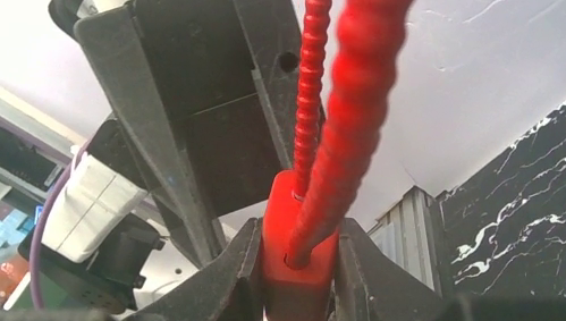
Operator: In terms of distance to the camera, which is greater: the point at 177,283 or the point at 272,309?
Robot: the point at 177,283
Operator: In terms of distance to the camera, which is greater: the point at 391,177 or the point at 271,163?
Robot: the point at 391,177
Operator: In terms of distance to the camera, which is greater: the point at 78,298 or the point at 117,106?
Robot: the point at 78,298
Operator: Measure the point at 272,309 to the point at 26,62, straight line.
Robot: around 75 centimeters
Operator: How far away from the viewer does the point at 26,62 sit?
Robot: around 75 centimeters
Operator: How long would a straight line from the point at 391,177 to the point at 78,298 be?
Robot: around 49 centimeters
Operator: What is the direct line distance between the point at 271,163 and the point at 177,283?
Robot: around 34 centimeters
